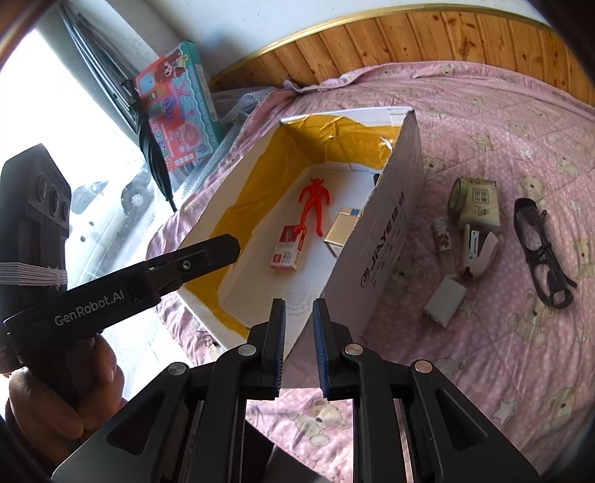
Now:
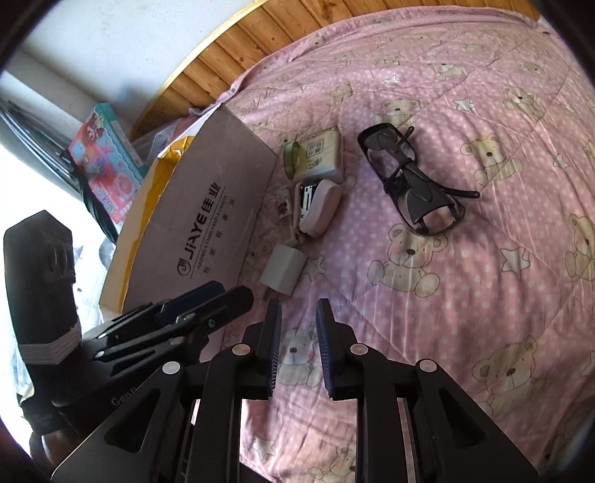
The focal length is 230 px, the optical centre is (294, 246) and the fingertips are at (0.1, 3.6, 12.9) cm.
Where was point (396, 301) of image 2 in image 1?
[522, 347]
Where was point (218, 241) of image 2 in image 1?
[388, 254]
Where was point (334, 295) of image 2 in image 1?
[483, 335]
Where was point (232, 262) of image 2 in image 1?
[386, 278]
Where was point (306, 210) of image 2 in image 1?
[474, 253]
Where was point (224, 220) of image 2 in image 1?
[397, 233]
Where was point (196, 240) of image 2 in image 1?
[380, 249]
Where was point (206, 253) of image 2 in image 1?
[380, 265]
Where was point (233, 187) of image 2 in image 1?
[407, 201]
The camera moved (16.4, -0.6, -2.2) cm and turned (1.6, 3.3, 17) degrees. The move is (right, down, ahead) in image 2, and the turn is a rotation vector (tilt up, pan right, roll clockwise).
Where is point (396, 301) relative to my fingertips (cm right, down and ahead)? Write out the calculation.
Match in image 1: (522, 347)
Lens distortion: too large to triangulate
Depth ≈ 15.7 cm
Right of the camera ≈ 7.7 cm
Down from the camera ≈ 4.1 cm
Offset = (right, down, depth) - fingertips = (7.7, 4.1, 15.7) - (0.1, 3.6, 12.9) = (7.6, 0.5, 2.8) cm
Between the fingers? no
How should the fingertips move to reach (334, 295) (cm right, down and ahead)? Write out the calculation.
Match in image 1: (483, 335)
Lens distortion: too large to triangulate
Depth ≈ 18.8 cm
Right of the camera = (x - centre x) · depth / focal length = (334 - 294) · 18.8 / 230 = 3.3 cm
Down from the camera = (y - centre y) · depth / focal length = (295 - 246) · 18.8 / 230 = 4.0 cm
Offset = (right, down, depth) - fingertips = (3.3, 4.0, 18.8) - (0.1, 3.6, 12.9) = (3.2, 0.4, 5.9) cm
Between the fingers? no
